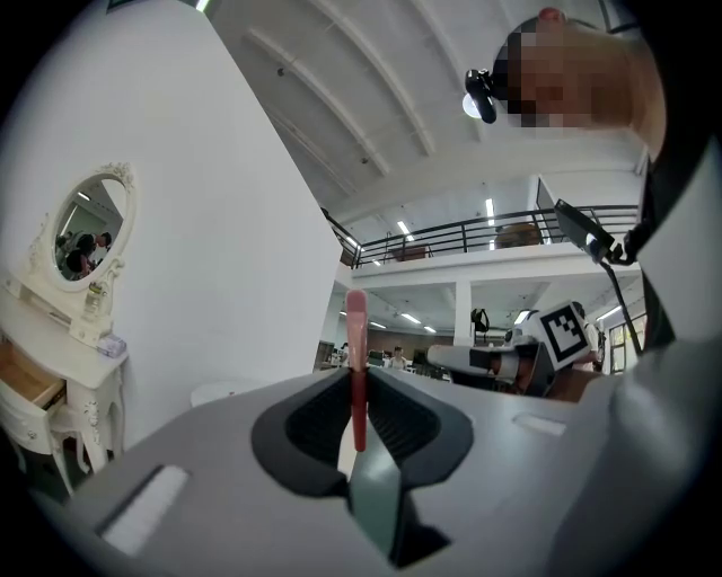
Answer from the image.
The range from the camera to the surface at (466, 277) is 8 feet.
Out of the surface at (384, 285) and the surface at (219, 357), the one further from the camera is the surface at (384, 285).
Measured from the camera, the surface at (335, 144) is 13 feet away.
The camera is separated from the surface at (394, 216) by 21 feet.
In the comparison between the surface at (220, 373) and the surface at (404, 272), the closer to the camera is the surface at (220, 373).
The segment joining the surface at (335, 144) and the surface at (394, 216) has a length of 11 feet.
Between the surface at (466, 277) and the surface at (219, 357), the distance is 10 feet.
